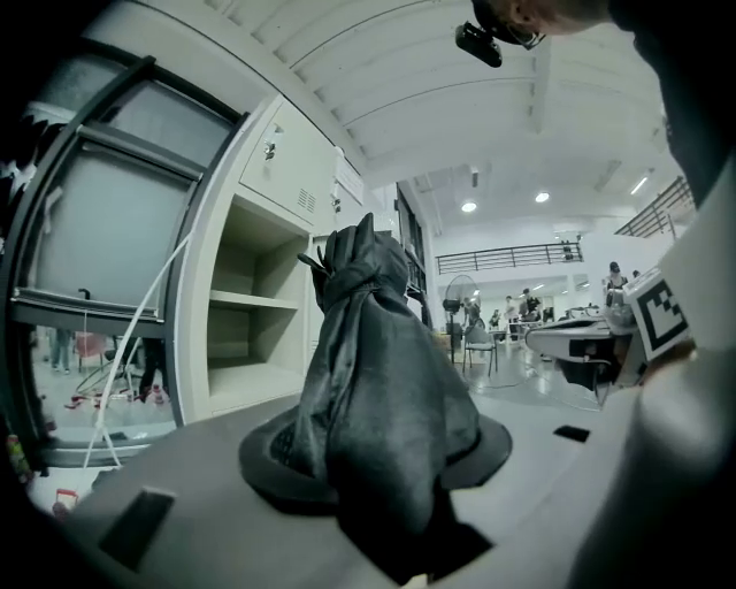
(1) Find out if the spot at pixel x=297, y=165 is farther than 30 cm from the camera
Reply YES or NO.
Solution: YES.
